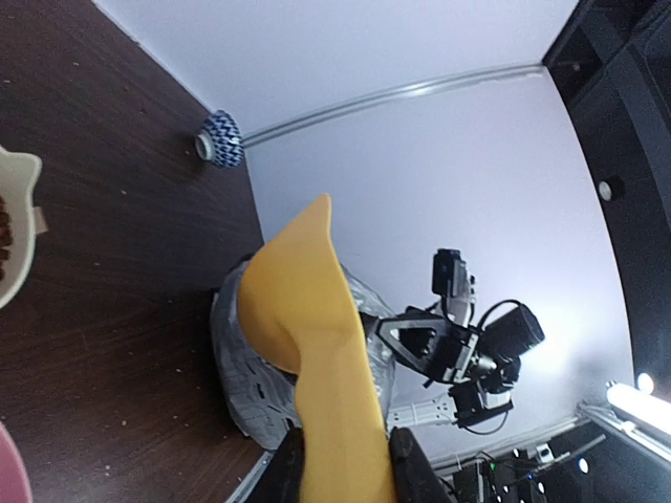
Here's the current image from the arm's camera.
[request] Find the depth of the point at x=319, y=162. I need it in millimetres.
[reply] Depth: 943 millimetres.
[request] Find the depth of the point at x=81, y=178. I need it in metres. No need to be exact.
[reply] 0.30 metres.
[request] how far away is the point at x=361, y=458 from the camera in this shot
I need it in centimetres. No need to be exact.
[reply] The camera is 7 centimetres from the point at x=361, y=458.
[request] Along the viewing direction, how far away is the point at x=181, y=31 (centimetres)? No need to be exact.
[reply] 49 centimetres from the camera.
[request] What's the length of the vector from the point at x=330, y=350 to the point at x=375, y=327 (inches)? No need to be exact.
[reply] The distance is about 10 inches.
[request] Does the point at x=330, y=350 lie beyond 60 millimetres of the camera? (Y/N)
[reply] Y.
